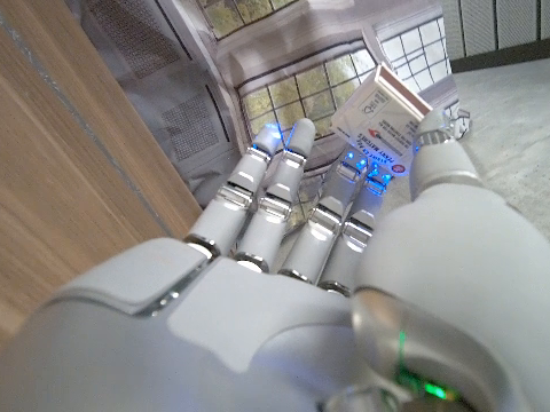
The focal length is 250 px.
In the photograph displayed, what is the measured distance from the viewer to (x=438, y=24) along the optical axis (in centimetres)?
66.9

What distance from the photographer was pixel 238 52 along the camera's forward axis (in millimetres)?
596

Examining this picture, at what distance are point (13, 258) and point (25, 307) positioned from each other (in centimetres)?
3.5

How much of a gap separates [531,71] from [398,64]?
842 millimetres

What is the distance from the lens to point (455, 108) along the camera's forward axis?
0.721 meters

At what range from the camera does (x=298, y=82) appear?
0.597 meters

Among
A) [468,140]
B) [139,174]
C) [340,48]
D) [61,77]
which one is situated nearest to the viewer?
[61,77]

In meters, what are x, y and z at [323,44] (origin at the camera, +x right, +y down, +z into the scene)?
(0.108, -0.322, 0.549)

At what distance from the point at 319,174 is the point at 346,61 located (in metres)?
0.257

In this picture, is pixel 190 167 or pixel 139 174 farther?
pixel 190 167

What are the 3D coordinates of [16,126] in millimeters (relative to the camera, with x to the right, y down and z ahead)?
(-233, -67, 276)

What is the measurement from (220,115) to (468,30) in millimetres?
1513

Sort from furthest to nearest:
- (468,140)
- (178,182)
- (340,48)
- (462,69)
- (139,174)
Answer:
(462,69) → (468,140) → (178,182) → (340,48) → (139,174)

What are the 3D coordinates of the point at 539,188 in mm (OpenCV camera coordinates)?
(552, -35, 457)

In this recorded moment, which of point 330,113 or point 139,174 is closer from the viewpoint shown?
point 139,174

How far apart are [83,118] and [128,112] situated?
0.193 metres

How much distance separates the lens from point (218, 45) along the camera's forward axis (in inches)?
23.28

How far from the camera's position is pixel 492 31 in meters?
1.172

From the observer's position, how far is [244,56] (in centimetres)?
59.7

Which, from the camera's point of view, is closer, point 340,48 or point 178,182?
point 340,48

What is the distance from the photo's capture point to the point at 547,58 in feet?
3.239

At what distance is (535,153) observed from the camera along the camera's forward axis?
546mm

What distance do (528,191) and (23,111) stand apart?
79.7 centimetres
